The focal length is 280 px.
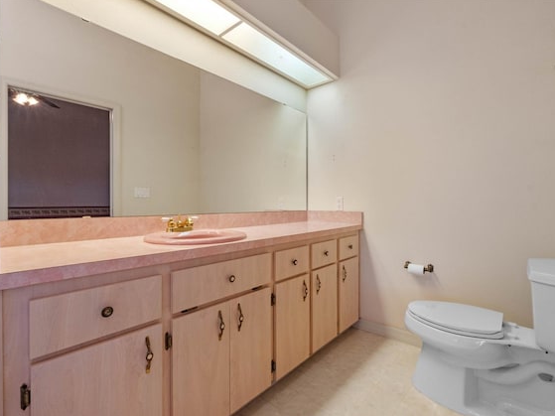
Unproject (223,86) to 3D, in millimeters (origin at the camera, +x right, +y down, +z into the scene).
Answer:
(-370, -847, 1940)

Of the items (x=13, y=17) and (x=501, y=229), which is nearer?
(x=13, y=17)

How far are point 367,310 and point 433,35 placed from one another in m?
2.06

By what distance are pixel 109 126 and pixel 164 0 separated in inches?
30.4

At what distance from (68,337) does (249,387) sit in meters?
0.81

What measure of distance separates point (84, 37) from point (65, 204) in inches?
30.6

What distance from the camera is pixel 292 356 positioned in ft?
4.95

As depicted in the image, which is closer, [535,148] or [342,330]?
[535,148]

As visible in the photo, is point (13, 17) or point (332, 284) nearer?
point (13, 17)

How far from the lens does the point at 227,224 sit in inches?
75.0

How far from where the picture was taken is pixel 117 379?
874mm

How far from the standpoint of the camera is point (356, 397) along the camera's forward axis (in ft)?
4.73

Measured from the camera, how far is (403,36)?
1971 millimetres

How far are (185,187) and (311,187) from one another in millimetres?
1181

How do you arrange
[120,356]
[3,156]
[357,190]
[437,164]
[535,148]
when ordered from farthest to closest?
[357,190] → [437,164] → [535,148] → [3,156] → [120,356]

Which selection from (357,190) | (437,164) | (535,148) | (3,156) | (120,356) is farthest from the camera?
(357,190)

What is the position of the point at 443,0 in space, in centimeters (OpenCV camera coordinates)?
(111, -139, 180)

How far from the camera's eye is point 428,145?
1861mm

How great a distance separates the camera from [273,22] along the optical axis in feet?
5.63

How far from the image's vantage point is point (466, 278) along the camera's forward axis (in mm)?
1735

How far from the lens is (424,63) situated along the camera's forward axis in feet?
6.17

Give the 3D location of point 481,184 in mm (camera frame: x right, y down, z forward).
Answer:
(1274, -149, 1664)

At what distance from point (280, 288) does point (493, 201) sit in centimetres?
140
